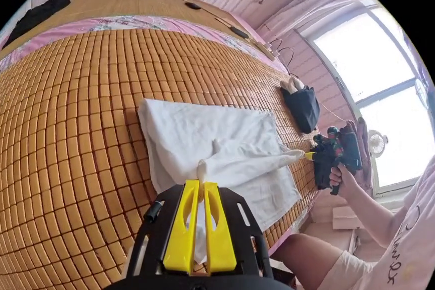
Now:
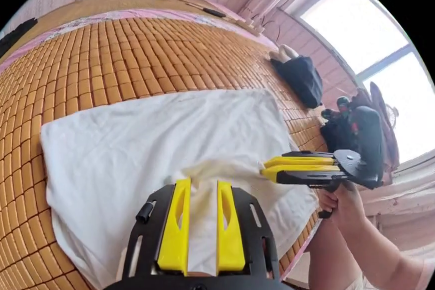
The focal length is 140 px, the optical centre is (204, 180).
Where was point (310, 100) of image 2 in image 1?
[306, 127]
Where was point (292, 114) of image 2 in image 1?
[289, 138]
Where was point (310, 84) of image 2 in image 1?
[309, 114]
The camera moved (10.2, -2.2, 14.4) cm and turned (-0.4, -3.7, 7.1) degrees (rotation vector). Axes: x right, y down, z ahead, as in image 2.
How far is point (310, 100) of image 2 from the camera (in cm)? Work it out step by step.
Same point in image 1: (306, 127)
Lens distortion: too large to triangulate
Depth ≈ 44.9 cm
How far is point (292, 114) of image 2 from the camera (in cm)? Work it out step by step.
Same point in image 1: (289, 138)
Lens distortion: too large to triangulate
Depth ≈ 40.4 cm
